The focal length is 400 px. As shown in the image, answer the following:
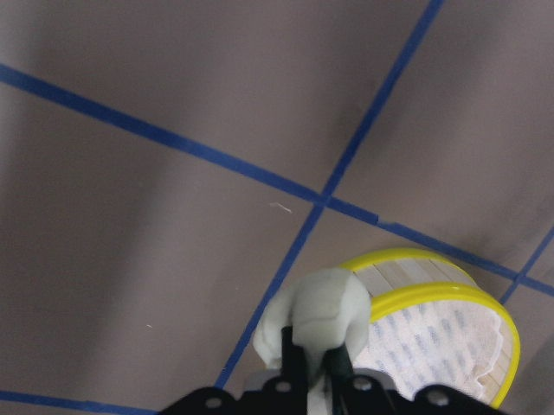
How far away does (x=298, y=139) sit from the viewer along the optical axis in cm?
28.8

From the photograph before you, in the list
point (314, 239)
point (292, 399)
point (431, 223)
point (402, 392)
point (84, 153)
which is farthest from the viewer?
point (402, 392)

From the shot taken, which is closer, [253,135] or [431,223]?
[253,135]

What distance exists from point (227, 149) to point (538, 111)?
0.855ft

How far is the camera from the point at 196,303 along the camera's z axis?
0.320 meters

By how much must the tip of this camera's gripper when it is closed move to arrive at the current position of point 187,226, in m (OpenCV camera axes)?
(-0.080, -0.044, 0.132)

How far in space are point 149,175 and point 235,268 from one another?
0.099m

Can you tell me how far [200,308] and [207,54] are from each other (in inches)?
7.61

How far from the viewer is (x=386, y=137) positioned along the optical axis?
1.001 feet

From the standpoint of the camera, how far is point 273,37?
0.839 ft

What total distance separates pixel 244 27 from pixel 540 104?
0.252m

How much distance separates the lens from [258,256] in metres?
0.318

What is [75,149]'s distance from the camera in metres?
0.251

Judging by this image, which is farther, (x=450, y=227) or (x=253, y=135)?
(x=450, y=227)

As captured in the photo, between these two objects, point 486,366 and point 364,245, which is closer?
point 364,245

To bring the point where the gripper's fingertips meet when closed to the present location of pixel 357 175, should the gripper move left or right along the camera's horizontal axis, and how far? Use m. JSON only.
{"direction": "right", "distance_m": 0.047}

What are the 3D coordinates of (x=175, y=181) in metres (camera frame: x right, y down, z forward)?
(-0.073, -0.018, 0.276)

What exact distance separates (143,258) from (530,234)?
35.5 centimetres

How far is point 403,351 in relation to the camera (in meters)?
0.365

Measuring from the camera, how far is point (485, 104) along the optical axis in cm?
31.6

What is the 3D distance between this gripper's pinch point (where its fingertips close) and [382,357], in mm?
227

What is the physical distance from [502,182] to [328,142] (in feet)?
0.566

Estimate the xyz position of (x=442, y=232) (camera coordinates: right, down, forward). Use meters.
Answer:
(0.144, 0.023, 0.357)

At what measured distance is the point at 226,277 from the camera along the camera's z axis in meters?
0.318

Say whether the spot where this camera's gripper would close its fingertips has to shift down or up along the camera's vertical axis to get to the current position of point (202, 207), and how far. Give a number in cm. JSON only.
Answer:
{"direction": "up", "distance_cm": 5.8}

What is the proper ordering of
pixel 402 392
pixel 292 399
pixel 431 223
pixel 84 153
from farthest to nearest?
pixel 402 392 > pixel 431 223 > pixel 84 153 > pixel 292 399

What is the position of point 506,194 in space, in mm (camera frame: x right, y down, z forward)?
(203, -11, 359)
